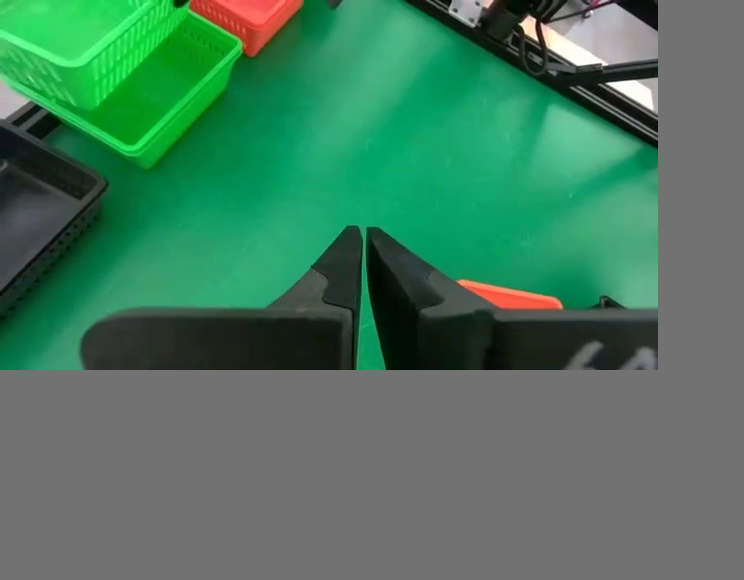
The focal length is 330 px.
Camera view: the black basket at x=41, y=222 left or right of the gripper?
left
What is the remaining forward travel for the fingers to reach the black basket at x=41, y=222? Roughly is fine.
14 cm
